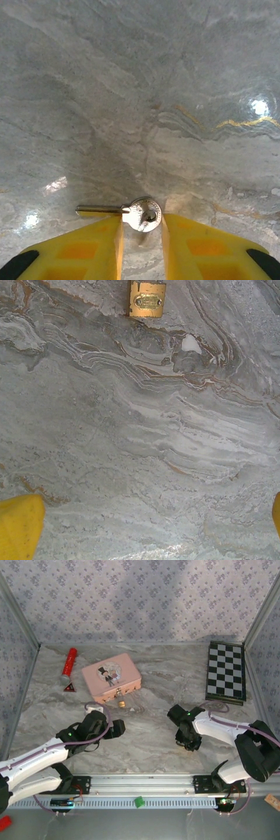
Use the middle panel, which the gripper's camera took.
From the end effector fingertips to the padlock at (147, 299) it is 5.8 inches.
